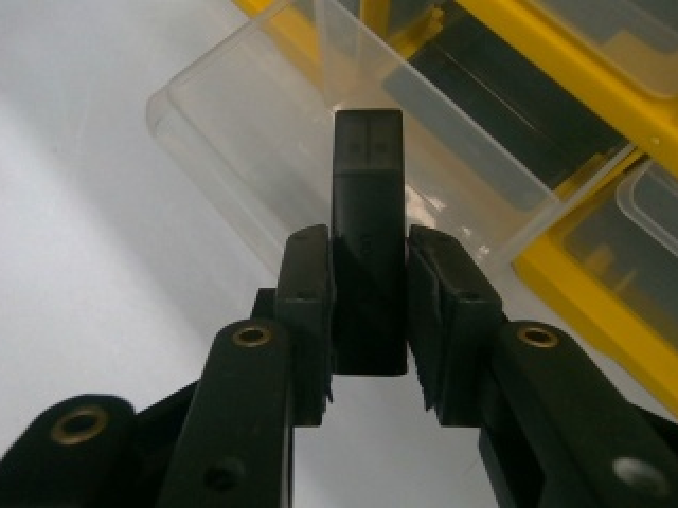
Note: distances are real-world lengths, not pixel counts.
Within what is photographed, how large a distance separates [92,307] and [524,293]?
221 millimetres

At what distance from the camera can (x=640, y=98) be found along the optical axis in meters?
0.129

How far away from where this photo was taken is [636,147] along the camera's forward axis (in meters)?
0.140

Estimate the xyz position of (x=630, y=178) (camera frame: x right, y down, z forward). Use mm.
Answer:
(90, -23, 144)

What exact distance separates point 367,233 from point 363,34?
106mm

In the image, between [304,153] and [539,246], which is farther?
[304,153]

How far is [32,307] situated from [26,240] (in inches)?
1.51

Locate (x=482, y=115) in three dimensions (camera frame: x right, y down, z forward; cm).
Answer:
(7.4, -7.2, 23.9)

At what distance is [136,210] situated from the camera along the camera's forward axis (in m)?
0.249

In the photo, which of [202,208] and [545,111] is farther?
[202,208]

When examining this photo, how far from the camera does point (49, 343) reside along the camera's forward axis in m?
0.229

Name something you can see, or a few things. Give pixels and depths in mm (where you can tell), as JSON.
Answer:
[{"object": "clear drawer", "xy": [308, 136]}, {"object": "small black block", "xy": [367, 227], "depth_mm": 88}]

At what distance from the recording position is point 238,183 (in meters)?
0.142

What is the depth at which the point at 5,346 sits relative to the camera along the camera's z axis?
22.8cm

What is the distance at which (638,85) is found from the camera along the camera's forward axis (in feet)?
0.415

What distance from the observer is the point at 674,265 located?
0.554ft

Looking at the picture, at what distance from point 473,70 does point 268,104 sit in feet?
0.378
